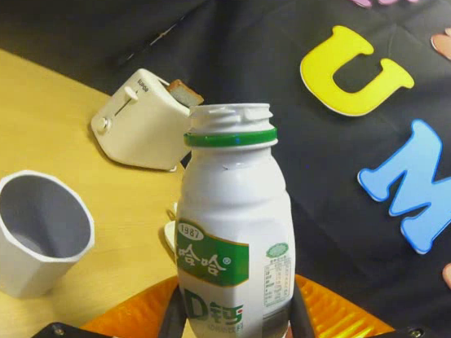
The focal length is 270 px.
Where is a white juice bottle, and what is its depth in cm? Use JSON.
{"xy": [236, 229], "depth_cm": 9.9}
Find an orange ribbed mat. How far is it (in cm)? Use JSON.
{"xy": [342, 317], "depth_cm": 9.6}
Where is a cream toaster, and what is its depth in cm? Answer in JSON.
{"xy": [139, 119], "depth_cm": 47.9}
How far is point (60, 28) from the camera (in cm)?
69.9
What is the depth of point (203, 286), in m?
0.107
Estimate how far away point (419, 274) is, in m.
0.635
